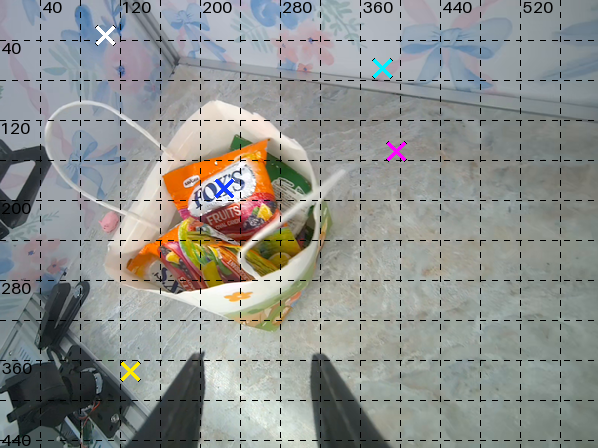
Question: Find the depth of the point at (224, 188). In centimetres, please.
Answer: Approx. 26.1 cm

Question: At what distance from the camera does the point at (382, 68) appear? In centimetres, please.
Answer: Approx. 53.7 cm

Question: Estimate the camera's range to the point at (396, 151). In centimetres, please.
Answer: Approx. 49.4 cm

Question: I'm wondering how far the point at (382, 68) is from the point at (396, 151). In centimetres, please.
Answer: Approx. 17.3 cm

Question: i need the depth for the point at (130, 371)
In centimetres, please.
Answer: Approx. 45.9 cm

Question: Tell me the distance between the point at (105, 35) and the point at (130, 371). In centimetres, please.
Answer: Approx. 73.0 cm

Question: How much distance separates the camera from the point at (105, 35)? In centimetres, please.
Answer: Approx. 54.8 cm

